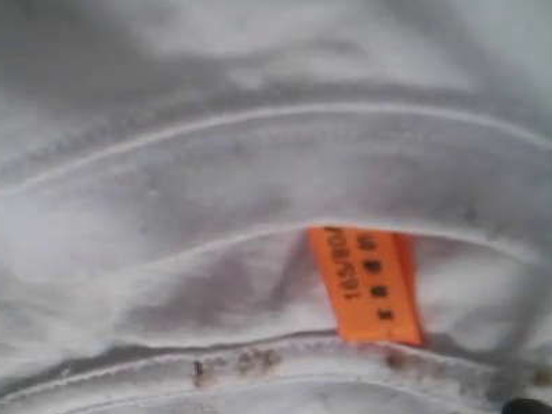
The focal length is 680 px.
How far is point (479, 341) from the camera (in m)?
0.13
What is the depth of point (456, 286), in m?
0.12
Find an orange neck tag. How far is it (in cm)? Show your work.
Location: (366, 284)
Endpoints: (327, 291), (414, 280)
Apparent span = √((414 − 327)² + (291 − 280)²) = 88 px
True span ≈ 1.5 cm
Distance = focal length × true span ÷ apparent span = 680 × 1.5 ÷ 88 = 11.6 cm
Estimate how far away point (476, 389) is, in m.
0.13
